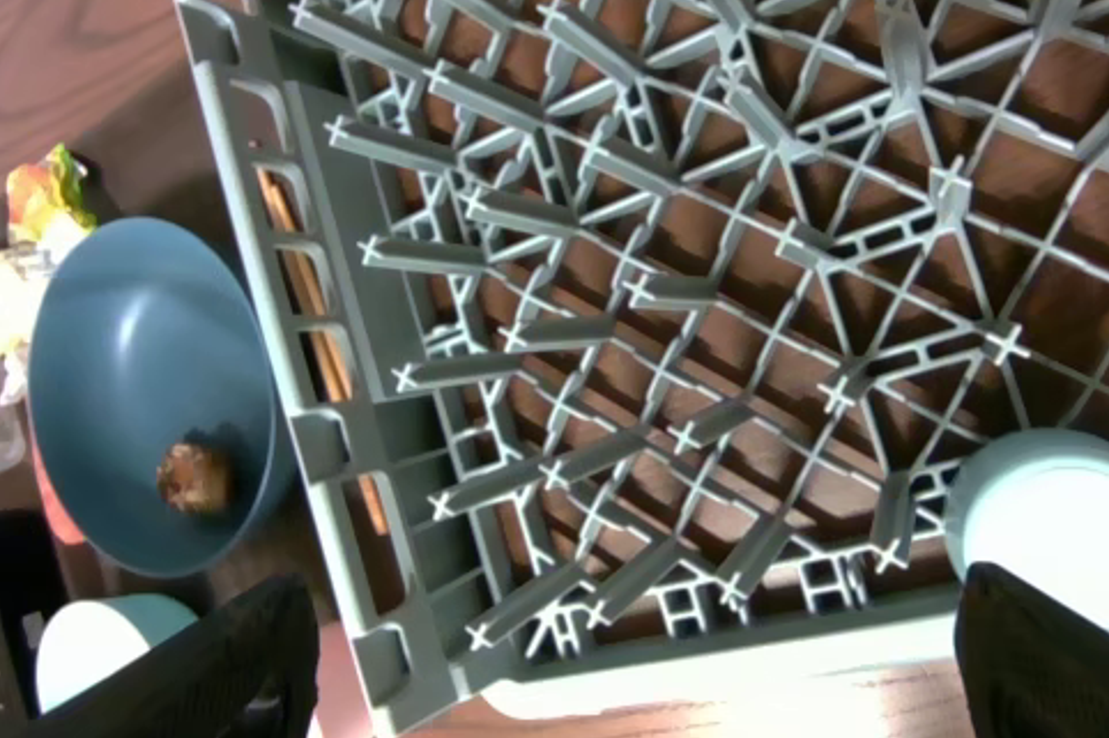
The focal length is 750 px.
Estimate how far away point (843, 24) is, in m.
0.304
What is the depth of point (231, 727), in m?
0.080
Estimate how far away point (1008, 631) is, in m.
0.082
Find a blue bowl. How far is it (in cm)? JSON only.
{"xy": [150, 364], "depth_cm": 47.5}
